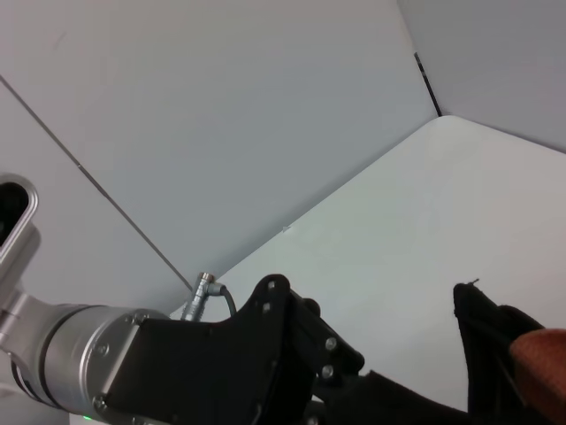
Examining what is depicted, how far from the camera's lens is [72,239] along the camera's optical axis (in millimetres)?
627

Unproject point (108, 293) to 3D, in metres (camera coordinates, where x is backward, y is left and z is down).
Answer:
(-0.671, 0.225, 0.099)

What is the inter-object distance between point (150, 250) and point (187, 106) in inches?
7.28

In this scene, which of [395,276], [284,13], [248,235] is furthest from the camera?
[248,235]

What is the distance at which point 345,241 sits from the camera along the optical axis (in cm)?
61.3

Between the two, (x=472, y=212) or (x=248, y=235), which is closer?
(x=472, y=212)

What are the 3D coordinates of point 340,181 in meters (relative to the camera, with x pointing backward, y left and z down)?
(-0.726, -0.070, -0.043)

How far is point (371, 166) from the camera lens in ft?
2.306

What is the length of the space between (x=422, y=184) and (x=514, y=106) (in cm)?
12.6

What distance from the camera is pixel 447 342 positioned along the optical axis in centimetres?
44.7

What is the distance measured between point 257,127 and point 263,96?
38 mm

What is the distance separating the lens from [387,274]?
0.539 metres

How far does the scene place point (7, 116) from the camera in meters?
0.550

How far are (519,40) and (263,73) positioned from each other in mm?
276

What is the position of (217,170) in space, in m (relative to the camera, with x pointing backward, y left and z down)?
(-0.656, 0.088, -0.053)

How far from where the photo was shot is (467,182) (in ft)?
1.921

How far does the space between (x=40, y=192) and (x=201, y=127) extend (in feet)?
0.624

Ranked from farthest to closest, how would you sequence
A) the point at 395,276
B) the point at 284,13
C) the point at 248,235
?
1. the point at 248,235
2. the point at 284,13
3. the point at 395,276

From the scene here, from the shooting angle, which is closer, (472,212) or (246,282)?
(472,212)

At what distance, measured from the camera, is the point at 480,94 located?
0.615 meters

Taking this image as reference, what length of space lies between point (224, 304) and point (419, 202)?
0.257 m

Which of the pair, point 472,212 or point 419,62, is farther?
point 419,62

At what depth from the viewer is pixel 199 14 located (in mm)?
580
